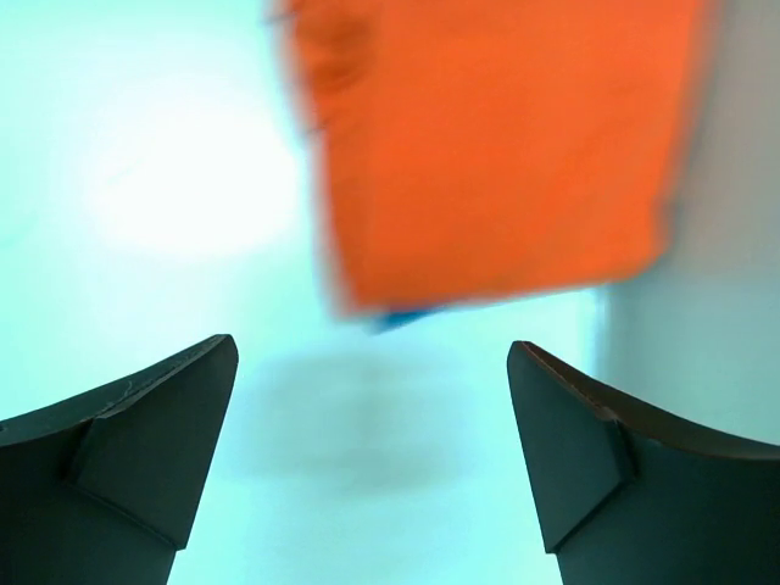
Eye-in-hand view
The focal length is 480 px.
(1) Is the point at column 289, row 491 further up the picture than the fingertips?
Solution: no
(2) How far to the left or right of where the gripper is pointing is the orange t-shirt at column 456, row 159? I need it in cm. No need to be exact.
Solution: right by 5 centimeters
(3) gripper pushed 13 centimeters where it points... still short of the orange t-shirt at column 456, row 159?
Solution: yes
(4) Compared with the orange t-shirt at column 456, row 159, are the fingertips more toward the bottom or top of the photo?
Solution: bottom
